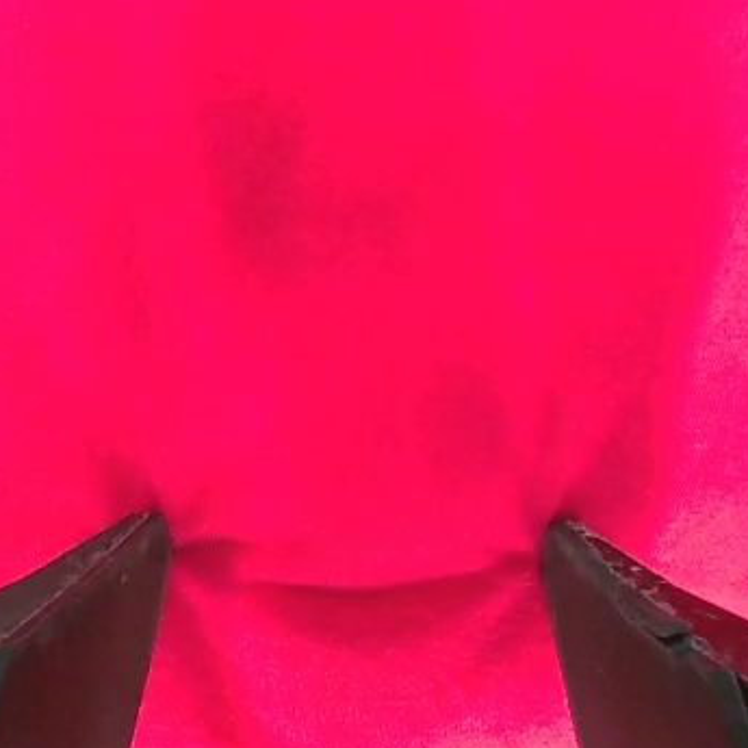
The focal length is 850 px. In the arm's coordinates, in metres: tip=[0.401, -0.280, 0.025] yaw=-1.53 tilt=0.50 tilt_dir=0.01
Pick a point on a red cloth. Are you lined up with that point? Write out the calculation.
Red cloth: at (371, 243)
Spot straight below the gripper: (352, 546)
Error right in the picture: about 0.002 m
Error up in the picture: about 0.053 m
Picture right, in the arm's axes = (cos(yaw), sin(yaw)) = (cos(-1.53), sin(-1.53)) = (0.041, -0.999)
Picture up, in the arm's axes = (-sin(yaw), cos(yaw)) = (0.999, 0.041)
Move = error right * picture right + error up * picture up = 0.002 * (0.041, -0.999) + 0.053 * (0.999, 0.041) = (0.053, 0.000) m
New position = tip + move = (0.401, -0.280) + (0.053, 0.000) = (0.454, -0.280) m
Length of the move = sqrt(0.053^2 + 0.000^2) = 0.053 m
Lined up (within 0.02 m)? 0.053 >= 0.02, so no
